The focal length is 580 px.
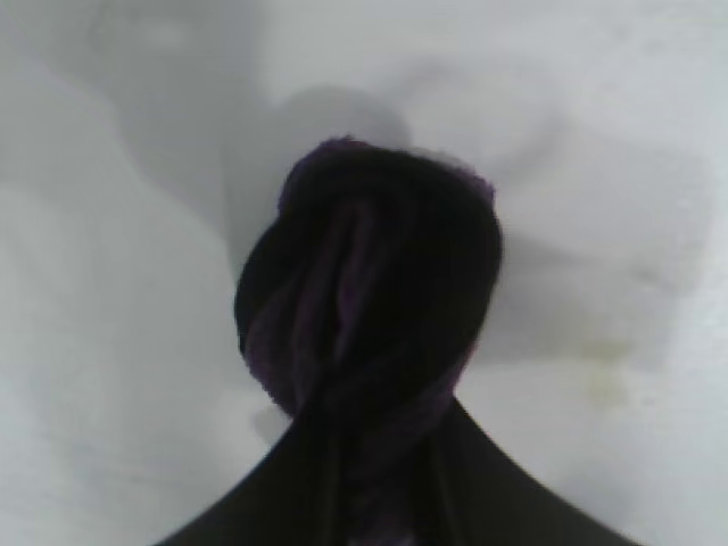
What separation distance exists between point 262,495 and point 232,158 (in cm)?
8.3

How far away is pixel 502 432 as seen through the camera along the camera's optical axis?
0.460 ft

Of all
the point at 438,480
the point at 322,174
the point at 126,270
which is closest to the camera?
the point at 438,480

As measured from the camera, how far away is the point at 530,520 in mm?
67

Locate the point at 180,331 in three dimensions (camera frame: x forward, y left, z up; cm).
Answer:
(15.4, 4.9, -1.9)

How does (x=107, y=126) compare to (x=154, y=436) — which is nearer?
(x=107, y=126)

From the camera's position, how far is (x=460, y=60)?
116mm

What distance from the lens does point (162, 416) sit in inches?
6.50

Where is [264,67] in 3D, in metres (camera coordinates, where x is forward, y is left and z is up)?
(0.126, 0.022, 0.041)

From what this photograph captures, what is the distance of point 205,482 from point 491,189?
0.117 metres

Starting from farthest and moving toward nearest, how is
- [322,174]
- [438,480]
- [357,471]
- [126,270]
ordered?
[126,270] → [322,174] → [357,471] → [438,480]

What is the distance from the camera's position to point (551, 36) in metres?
0.110

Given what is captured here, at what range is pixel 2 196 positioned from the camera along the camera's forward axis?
15.3cm

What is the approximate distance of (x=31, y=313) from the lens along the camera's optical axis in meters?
0.164

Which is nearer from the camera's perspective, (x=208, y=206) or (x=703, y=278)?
(x=703, y=278)

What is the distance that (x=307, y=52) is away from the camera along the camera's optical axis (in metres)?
0.123

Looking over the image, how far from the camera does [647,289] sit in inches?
4.77

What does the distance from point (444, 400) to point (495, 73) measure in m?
0.064

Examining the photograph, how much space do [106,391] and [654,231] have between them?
0.147m

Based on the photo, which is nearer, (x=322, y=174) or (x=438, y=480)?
(x=438, y=480)

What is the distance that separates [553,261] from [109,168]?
4.19 inches

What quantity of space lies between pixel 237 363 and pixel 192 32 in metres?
0.081

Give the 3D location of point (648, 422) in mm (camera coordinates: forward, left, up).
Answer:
(131, -63, -36)
